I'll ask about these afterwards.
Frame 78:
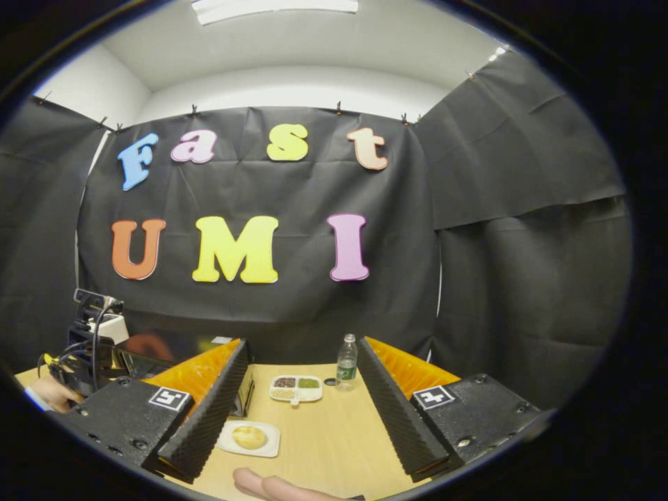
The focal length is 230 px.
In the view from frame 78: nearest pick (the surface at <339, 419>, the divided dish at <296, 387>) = The surface at <339, 419>
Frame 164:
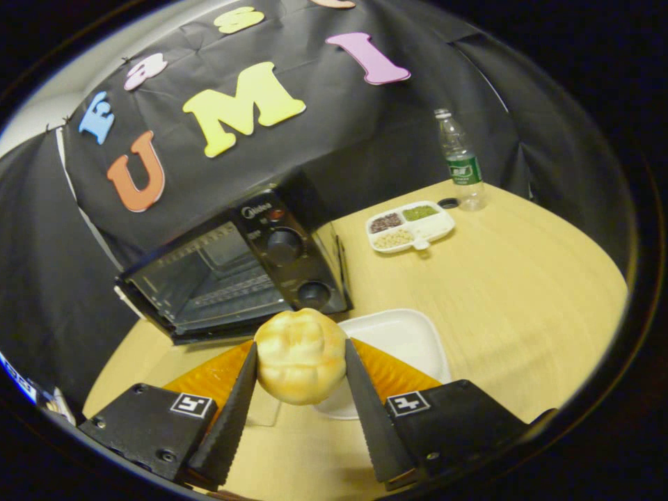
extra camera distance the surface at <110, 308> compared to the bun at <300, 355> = 43.8 centimeters
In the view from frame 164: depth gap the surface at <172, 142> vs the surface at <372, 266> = 15.9 centimeters
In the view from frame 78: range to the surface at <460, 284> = 80.0 centimeters
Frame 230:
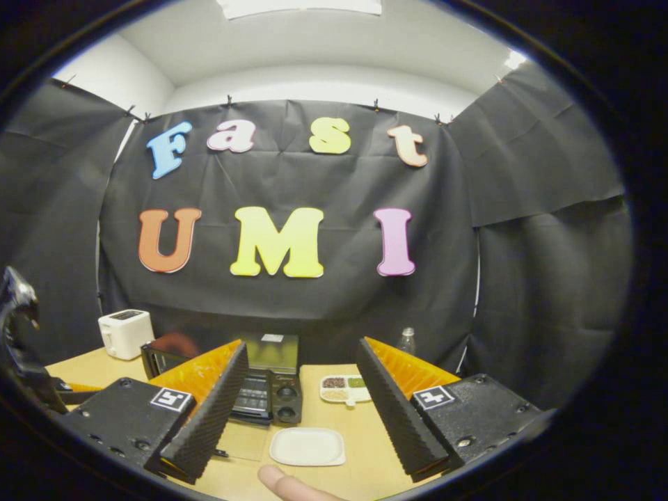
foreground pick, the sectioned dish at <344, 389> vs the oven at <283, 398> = The oven
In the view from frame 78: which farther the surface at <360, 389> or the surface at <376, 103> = The surface at <376, 103>
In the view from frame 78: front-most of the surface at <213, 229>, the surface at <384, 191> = The surface at <213, 229>
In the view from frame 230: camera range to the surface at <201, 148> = 83.7 centimeters
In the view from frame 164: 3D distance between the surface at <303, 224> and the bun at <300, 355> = 14.5 centimeters
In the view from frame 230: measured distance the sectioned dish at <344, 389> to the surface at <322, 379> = 8.6 centimeters
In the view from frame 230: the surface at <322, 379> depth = 57.2 centimeters
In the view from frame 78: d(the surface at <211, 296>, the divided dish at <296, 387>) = 51.8 centimeters
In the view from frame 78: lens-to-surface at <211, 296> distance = 77.7 centimeters
